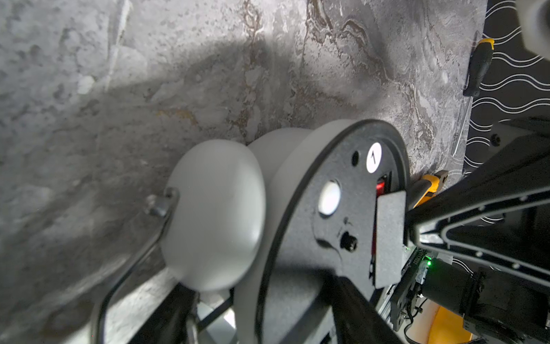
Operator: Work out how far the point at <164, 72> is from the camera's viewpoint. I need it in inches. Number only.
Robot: 3.3
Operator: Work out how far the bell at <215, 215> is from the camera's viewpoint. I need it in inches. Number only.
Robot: 2.6
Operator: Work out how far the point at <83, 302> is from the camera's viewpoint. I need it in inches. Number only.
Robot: 3.3
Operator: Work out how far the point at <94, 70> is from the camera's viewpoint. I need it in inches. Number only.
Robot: 2.8
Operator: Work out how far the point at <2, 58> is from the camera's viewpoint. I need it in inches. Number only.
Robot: 2.2
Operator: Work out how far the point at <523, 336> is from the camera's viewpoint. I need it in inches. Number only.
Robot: 12.1
